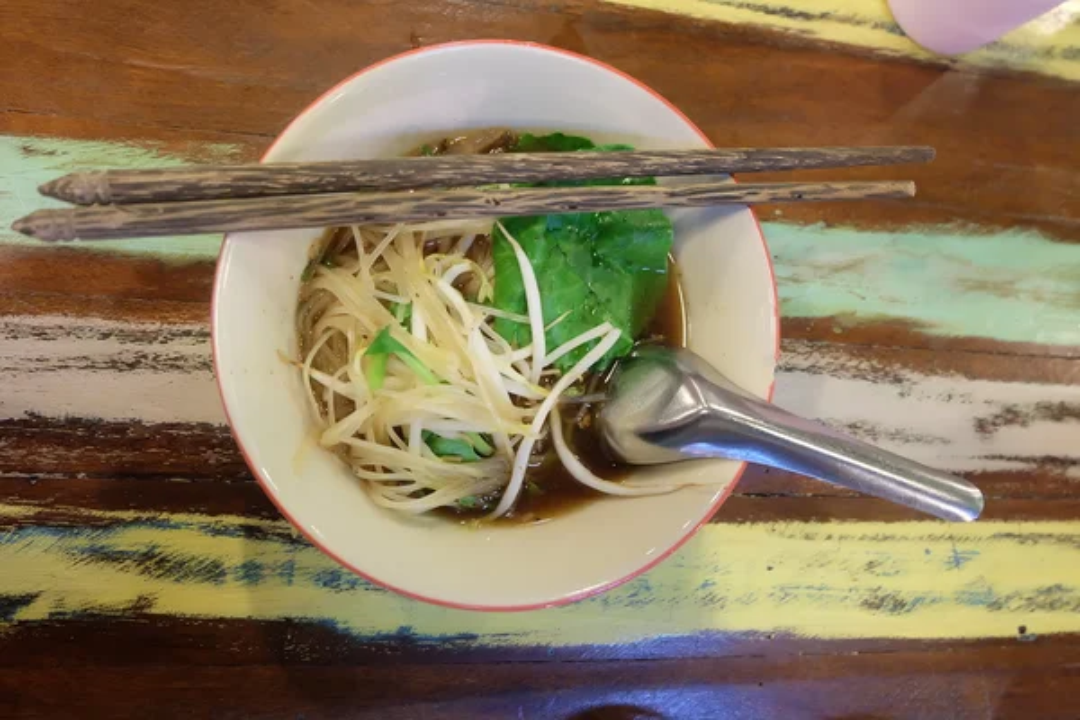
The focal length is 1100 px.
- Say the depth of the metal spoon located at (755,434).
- 28.4 cm
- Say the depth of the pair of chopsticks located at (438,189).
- 28.5 cm
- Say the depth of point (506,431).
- 31.1 cm
